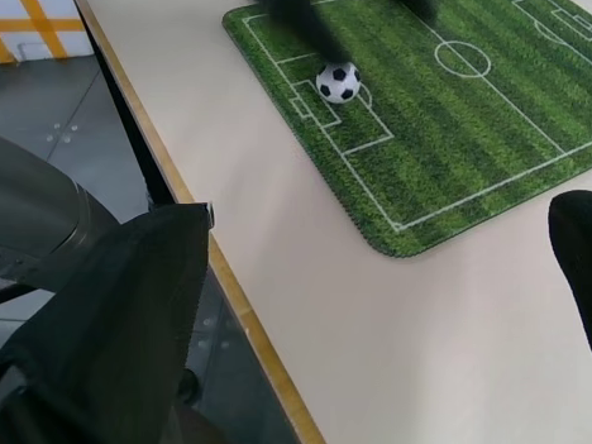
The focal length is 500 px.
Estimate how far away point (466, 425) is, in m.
0.171
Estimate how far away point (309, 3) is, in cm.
24.0
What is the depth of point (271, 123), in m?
0.260
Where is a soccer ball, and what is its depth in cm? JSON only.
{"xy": [339, 84], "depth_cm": 26.0}
